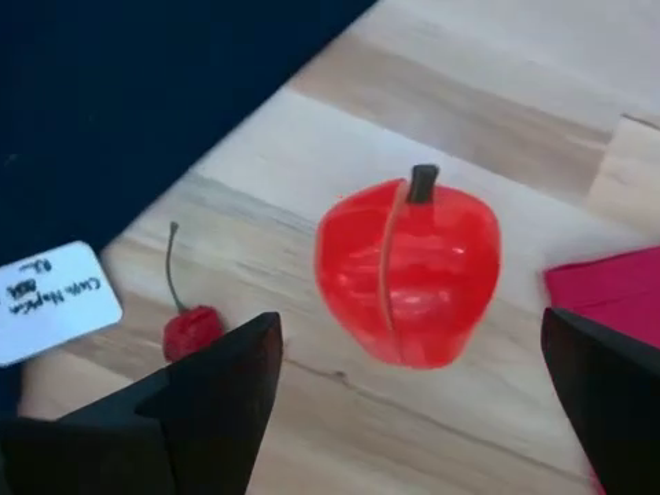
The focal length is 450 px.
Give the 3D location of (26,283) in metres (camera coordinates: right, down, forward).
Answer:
(-0.116, 0.014, 0.181)

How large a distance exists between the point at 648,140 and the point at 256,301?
16.2 centimetres

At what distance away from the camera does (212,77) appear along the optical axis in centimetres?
17.4

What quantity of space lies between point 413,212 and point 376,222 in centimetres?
1.1

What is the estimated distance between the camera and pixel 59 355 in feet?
0.628

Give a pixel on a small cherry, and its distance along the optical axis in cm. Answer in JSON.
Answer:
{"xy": [189, 330], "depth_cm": 16.8}

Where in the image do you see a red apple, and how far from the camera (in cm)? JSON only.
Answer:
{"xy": [407, 266], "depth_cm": 12.0}

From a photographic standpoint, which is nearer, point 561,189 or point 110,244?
point 561,189

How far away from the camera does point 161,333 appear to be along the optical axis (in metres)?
0.185

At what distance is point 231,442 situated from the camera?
0.259 feet

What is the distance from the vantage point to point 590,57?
0.518ft

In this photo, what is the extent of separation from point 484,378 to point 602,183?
0.087 metres

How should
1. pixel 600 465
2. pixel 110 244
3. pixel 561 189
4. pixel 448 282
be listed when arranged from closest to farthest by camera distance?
pixel 600 465, pixel 448 282, pixel 561 189, pixel 110 244

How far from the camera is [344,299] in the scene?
129mm

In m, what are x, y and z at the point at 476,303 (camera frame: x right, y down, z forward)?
(0.043, 0.016, 0.126)

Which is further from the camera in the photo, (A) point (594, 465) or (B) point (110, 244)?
(B) point (110, 244)

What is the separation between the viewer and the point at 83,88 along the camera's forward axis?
179 mm

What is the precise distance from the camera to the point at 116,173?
181mm

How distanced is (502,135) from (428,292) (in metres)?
0.079
